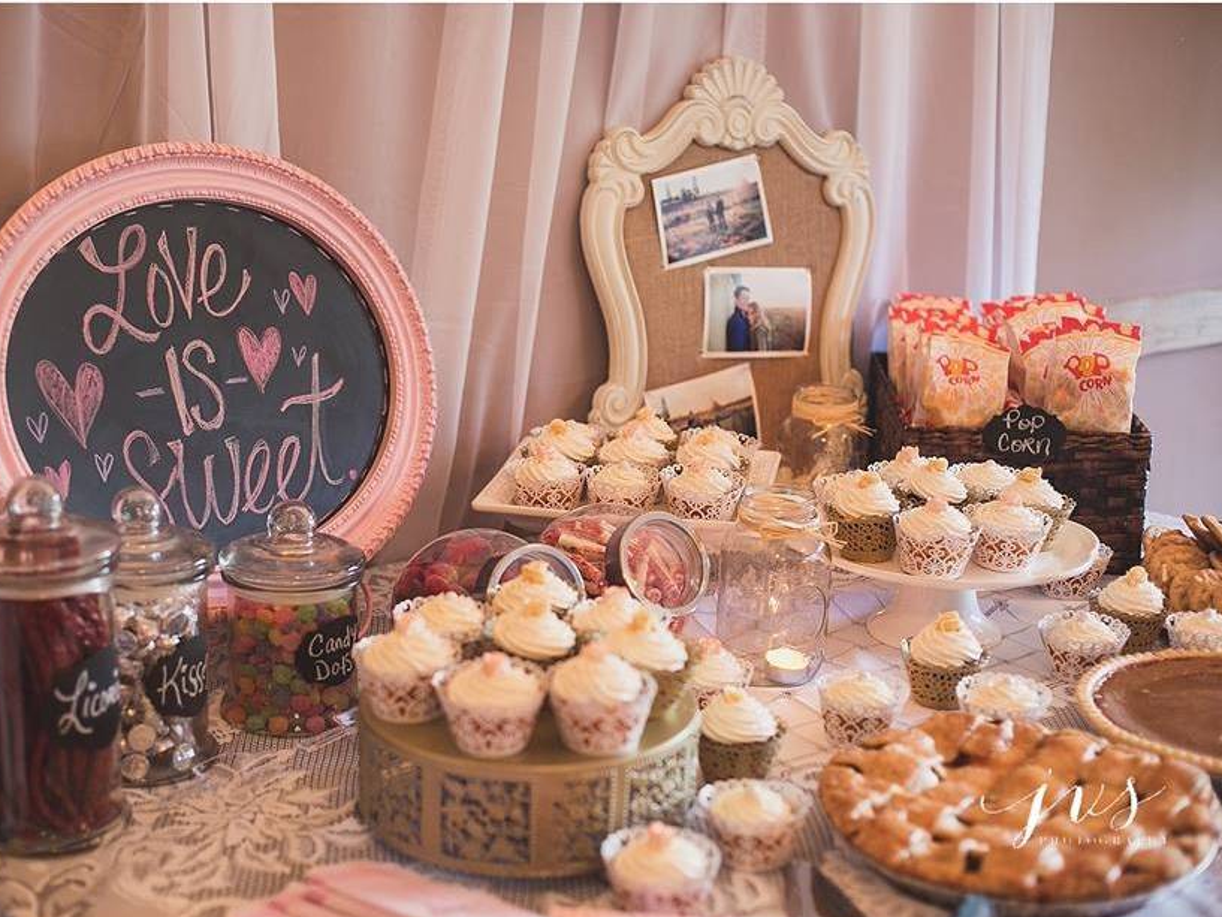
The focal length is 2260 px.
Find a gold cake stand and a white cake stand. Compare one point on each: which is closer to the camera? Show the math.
Gold cake stand: at (519, 795), depth ~ 149.9 cm
White cake stand: at (966, 585), depth ~ 185.5 cm
Comparison: 149.9 < 185.5
Closer: gold cake stand
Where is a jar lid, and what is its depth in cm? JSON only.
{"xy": [33, 540], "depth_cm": 149.1}
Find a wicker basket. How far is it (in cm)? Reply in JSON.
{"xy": [1071, 473], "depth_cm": 204.7}
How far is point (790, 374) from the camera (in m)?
2.33
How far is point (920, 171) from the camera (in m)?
2.48
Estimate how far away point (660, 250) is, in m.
2.22
